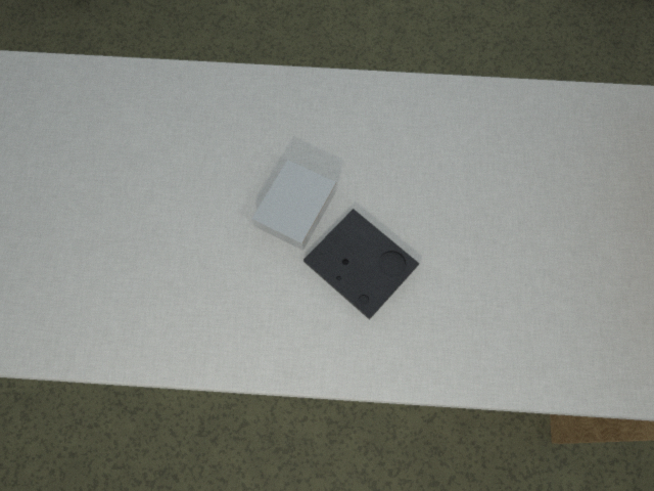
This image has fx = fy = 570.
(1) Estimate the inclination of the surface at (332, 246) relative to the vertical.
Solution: 90°
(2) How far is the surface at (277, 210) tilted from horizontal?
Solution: 0°
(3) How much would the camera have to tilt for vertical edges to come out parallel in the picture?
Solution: 70°
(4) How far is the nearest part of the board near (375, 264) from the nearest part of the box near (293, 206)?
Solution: 1.1 centimetres
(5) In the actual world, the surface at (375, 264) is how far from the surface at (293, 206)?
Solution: 13.7 centimetres
